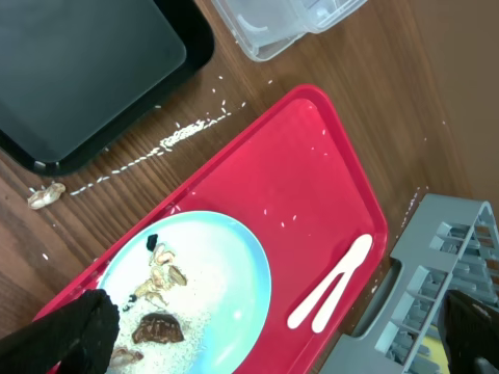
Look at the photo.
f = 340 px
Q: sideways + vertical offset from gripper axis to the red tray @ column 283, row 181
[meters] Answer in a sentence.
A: Aligning the claw with the red tray @ column 283, row 181 in the gripper's own frame takes 0.007m right and 0.100m down.
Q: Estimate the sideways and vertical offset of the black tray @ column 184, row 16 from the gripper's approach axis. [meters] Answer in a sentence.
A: Aligning the claw with the black tray @ column 184, row 16 in gripper coordinates takes 0.083m left and 0.078m up.
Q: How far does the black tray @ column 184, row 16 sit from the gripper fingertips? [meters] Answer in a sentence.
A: The Euclidean distance from the gripper fingertips to the black tray @ column 184, row 16 is 0.288m.
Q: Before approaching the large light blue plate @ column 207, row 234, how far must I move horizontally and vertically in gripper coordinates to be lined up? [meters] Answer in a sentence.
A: In the gripper frame, pointing the fingers straight at the large light blue plate @ column 207, row 234 calls for a shift of 0.071m left and 0.120m down.
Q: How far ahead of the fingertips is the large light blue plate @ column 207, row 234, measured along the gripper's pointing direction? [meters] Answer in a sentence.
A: To be level with the large light blue plate @ column 207, row 234, the gripper must still advance 0.214m.
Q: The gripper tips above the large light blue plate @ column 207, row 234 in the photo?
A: No.
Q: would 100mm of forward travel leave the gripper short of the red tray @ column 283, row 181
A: Yes.
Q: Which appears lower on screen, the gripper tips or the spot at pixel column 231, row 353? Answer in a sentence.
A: In the image, the spot at pixel column 231, row 353 appears lower than the gripper tips.
